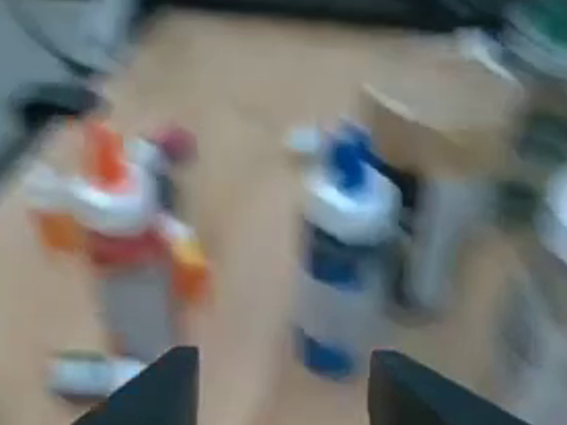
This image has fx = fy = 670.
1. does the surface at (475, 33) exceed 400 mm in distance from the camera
Yep.
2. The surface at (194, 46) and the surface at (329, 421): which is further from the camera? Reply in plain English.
Looks like the surface at (194, 46).
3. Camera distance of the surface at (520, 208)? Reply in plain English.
It's about 355 mm away.
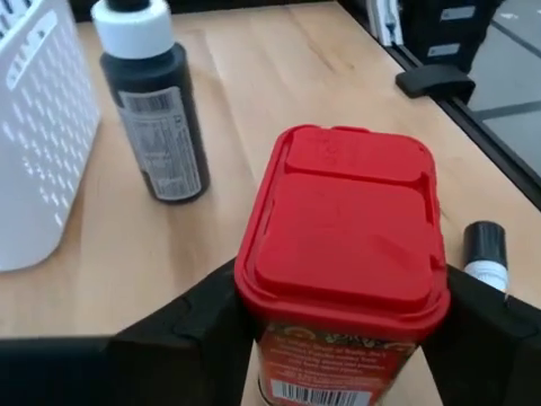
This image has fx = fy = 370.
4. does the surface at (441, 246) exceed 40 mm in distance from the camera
Yep.
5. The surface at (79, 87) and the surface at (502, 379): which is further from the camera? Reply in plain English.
Looks like the surface at (79, 87).
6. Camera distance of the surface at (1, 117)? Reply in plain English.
It's about 136 mm away.
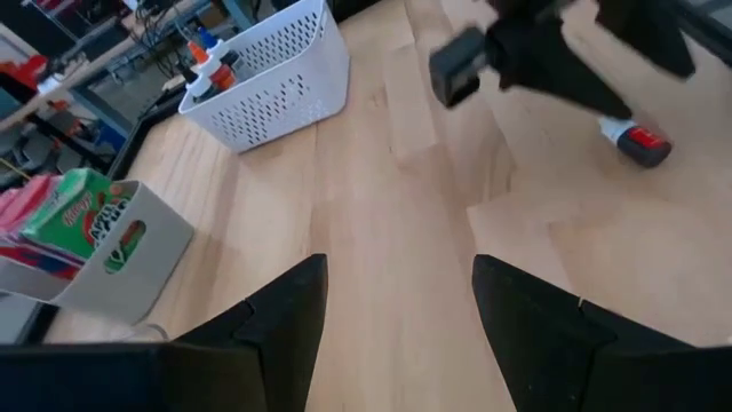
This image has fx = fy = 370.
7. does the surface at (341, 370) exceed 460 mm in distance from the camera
Nope.
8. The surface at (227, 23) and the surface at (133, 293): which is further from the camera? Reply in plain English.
Looks like the surface at (227, 23).
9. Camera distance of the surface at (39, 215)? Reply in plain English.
It's about 342 mm away.
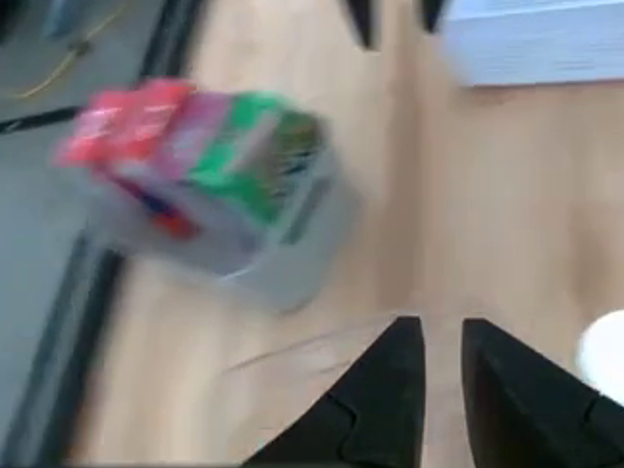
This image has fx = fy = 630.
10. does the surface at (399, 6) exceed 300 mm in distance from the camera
Yep.
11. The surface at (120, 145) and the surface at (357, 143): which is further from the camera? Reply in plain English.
Looks like the surface at (357, 143).
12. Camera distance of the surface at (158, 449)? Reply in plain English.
It's about 472 mm away.
